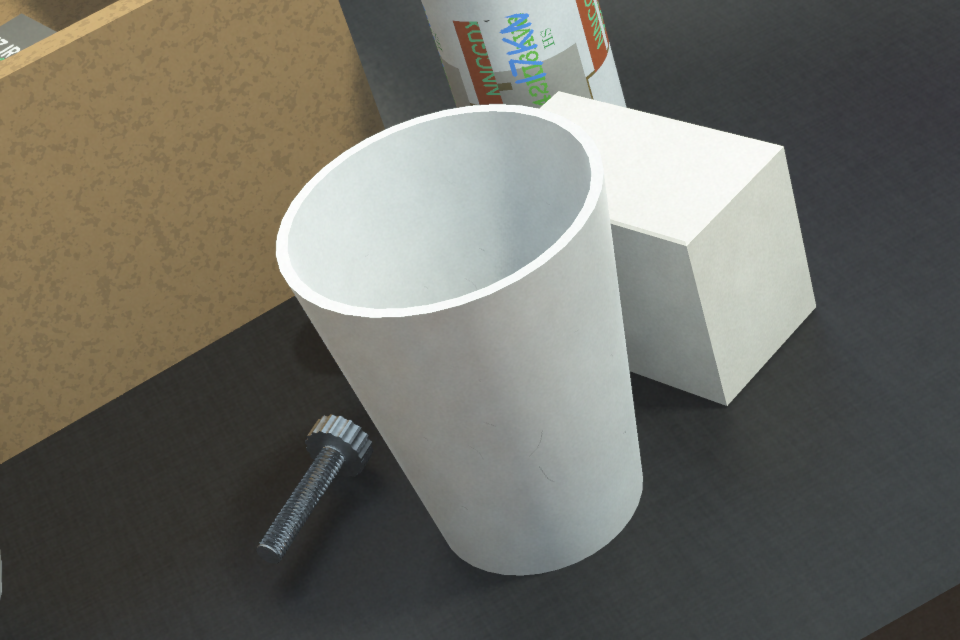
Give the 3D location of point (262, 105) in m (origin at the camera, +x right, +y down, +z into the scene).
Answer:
(-0.069, -0.068, 0.596)

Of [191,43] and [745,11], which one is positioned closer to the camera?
[191,43]

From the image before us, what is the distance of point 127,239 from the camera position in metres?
0.594

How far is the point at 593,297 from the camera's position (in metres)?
0.458

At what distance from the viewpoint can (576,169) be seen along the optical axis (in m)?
0.481

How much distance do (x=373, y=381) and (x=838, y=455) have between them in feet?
0.444

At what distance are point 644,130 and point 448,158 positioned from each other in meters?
0.071

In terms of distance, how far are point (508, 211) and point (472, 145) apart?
2.2cm

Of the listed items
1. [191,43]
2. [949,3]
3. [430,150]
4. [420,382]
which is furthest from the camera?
[949,3]

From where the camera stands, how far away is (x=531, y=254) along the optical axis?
0.515 meters

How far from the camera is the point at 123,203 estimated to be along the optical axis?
0.588 meters

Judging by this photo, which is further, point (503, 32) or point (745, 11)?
point (745, 11)

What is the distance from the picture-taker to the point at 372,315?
17.28 inches

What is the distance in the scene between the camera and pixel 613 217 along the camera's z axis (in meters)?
0.518

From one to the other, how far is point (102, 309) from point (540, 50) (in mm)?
163

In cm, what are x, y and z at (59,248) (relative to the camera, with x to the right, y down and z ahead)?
(-13.1, -2.2, 58.4)

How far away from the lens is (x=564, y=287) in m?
0.446
